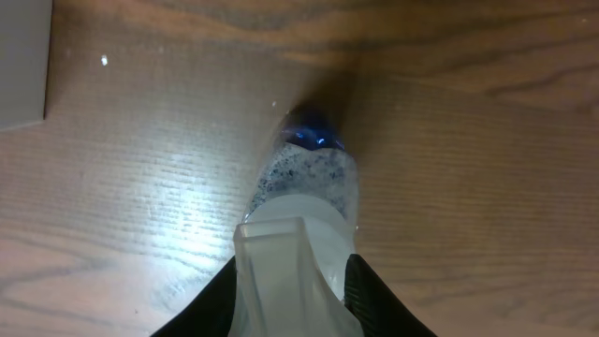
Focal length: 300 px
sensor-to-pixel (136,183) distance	22.7 cm
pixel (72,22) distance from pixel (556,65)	32.1 cm
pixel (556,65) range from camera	20.3 cm
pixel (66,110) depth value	21.1 cm
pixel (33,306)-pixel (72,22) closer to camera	pixel (72,22)
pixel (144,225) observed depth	23.8 cm
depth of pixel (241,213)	23.6 cm
